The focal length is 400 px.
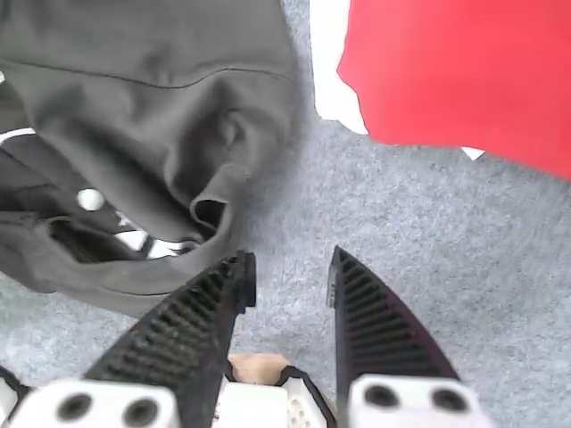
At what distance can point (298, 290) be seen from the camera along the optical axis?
0.820 ft

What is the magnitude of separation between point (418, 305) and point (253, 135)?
145mm

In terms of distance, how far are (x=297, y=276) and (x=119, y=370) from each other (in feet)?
0.558

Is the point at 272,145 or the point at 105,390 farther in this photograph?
the point at 272,145

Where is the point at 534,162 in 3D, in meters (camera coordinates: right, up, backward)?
(0.106, 0.020, -0.171)

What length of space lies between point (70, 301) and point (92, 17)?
17.1 cm

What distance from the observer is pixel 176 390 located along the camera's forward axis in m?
0.077

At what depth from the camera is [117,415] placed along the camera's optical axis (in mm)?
69

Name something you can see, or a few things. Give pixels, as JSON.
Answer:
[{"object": "folded red shirt", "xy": [455, 71]}]

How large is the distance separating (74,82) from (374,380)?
7.78 inches

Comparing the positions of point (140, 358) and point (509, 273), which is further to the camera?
point (509, 273)

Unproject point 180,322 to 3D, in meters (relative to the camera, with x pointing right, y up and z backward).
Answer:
(-0.024, -0.027, -0.097)

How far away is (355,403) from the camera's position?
73mm

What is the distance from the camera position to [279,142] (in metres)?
0.209

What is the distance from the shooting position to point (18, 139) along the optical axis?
215mm

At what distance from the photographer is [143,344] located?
0.089 metres

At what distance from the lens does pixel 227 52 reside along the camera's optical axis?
193 millimetres

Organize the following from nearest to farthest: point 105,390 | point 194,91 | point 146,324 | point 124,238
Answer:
point 105,390, point 146,324, point 194,91, point 124,238
